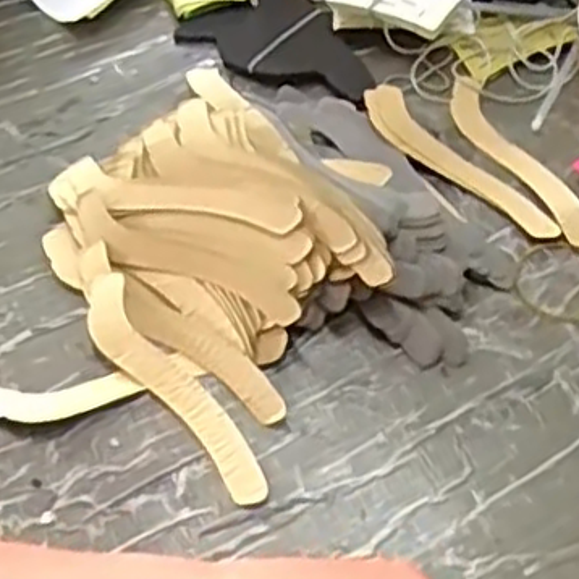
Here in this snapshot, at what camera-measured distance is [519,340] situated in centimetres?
47.4

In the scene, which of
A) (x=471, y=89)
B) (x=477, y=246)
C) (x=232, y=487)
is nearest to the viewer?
(x=232, y=487)

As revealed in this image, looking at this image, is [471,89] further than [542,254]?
Yes

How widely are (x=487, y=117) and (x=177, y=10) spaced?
0.234 m

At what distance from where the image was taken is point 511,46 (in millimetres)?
596

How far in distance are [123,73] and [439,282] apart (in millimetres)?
275

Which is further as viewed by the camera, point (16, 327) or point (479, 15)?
point (479, 15)

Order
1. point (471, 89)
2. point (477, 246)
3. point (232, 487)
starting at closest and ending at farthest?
point (232, 487) < point (477, 246) < point (471, 89)

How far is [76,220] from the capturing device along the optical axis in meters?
0.533

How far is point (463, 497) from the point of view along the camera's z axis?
1.411ft

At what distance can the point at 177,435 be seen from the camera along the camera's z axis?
1.511ft

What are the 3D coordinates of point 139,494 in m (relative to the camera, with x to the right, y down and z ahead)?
(-0.066, 0.090, 0.443)

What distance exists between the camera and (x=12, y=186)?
1.869 feet

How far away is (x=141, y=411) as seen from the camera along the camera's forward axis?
0.468 metres

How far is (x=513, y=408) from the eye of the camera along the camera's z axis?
0.453 m

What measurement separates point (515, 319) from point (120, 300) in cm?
20.4

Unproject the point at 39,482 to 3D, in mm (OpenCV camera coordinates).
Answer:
(-112, 86, 451)

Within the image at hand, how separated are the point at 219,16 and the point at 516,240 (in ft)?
0.884

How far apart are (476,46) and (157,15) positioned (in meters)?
0.225

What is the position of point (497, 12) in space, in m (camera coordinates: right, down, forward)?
(0.141, -0.187, 0.617)

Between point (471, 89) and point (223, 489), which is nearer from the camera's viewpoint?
point (223, 489)

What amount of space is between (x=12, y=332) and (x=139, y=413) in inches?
3.47

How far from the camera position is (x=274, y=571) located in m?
0.338
